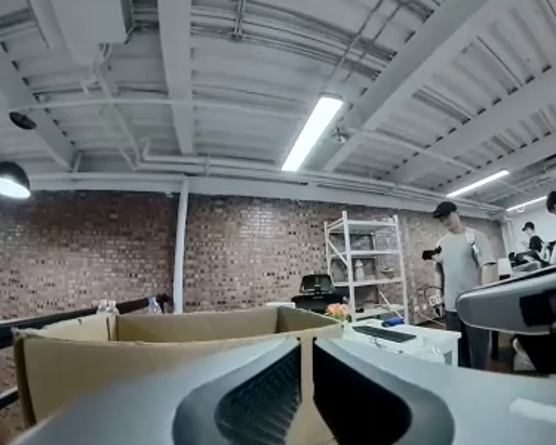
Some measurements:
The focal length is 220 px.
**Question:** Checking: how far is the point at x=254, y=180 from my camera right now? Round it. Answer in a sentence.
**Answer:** It's 3.4 m away.

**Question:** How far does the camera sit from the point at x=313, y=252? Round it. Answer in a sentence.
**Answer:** I'd estimate 3.4 m.

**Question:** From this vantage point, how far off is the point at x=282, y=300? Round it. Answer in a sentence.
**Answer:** It's roughly 3.1 m from the lens.

